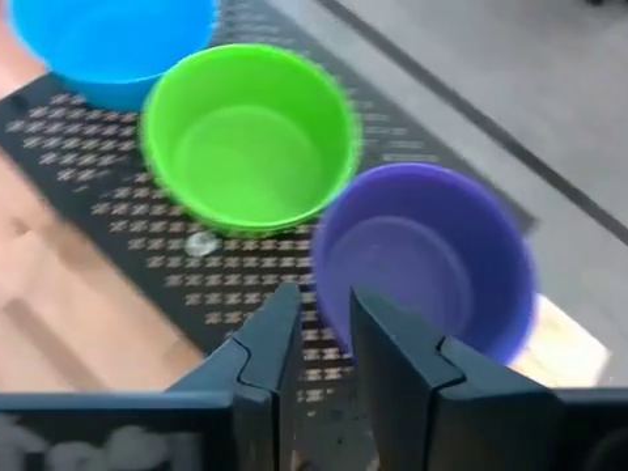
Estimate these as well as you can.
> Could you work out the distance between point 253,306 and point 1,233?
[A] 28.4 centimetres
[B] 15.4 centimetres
[A] 28.4 centimetres
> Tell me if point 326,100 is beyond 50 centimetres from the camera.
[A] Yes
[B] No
[B] No
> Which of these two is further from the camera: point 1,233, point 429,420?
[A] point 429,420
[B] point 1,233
[B] point 1,233
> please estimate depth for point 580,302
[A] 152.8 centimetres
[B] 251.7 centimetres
[A] 152.8 centimetres
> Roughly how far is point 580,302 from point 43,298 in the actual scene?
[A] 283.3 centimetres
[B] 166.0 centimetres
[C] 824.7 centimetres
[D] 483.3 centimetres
[B] 166.0 centimetres
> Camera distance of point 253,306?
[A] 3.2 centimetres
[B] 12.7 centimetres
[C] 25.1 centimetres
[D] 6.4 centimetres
[C] 25.1 centimetres
